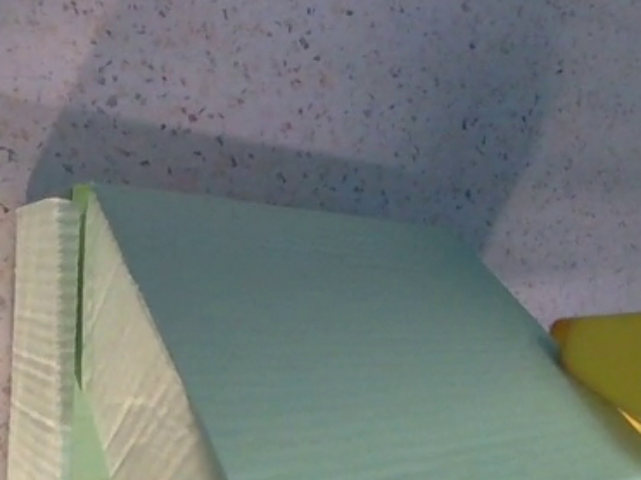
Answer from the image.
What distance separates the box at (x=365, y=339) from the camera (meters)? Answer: It's about 0.165m away.
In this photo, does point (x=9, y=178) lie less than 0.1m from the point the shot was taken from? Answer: No
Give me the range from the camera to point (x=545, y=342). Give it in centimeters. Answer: Looks like 21.5cm.
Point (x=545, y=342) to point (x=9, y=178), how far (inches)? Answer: I get 6.6in.
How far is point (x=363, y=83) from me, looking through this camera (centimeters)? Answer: It's 27.9cm away.
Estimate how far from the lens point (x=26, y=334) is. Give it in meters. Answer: Close to 0.170m.
